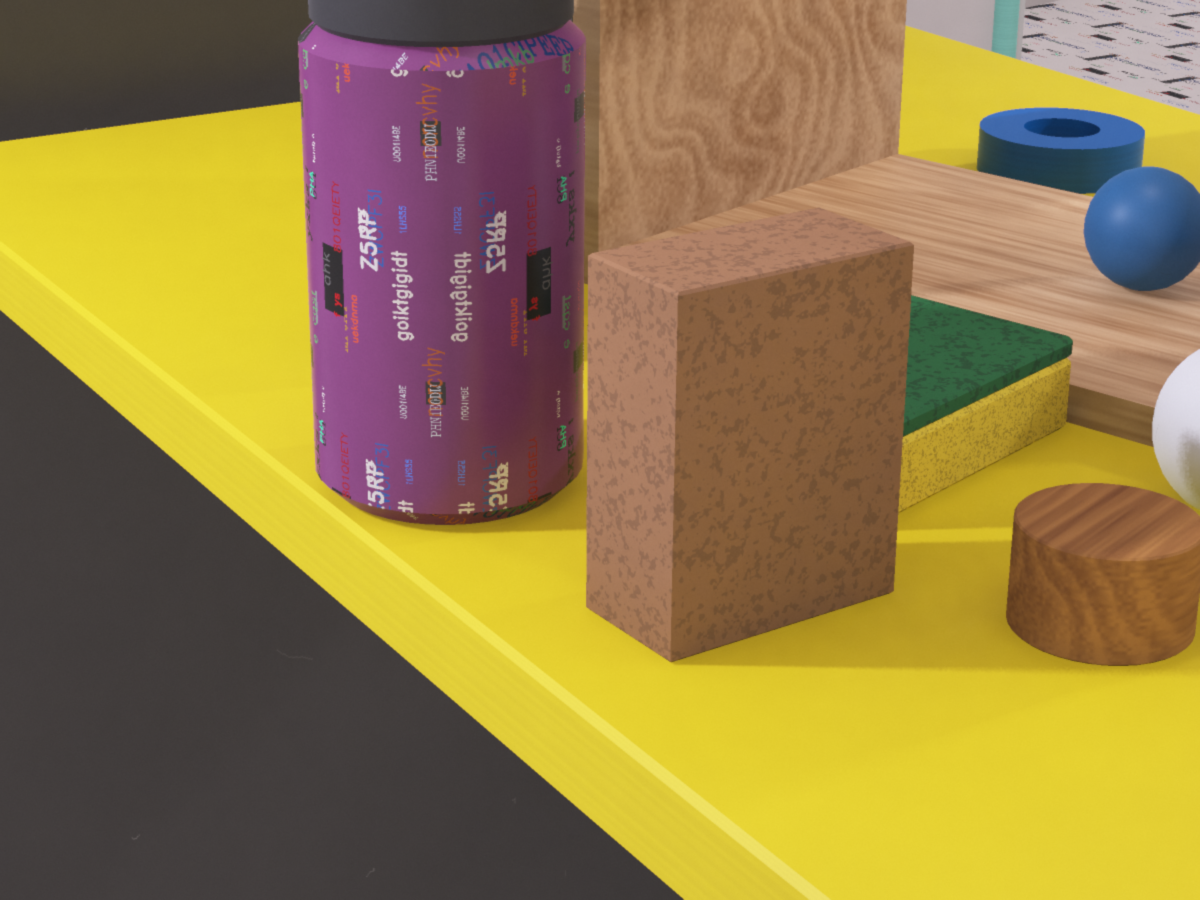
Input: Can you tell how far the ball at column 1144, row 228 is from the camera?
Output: roughly 32.1 in
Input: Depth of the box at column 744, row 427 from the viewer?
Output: roughly 23.4 in
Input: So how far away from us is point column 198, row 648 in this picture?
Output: roughly 49.0 in
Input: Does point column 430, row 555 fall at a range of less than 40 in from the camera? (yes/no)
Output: yes
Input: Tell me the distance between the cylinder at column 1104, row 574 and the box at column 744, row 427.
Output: roughly 3.8 in
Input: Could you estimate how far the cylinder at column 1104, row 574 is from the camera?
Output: roughly 23.5 in
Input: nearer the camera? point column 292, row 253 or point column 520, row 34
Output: point column 520, row 34
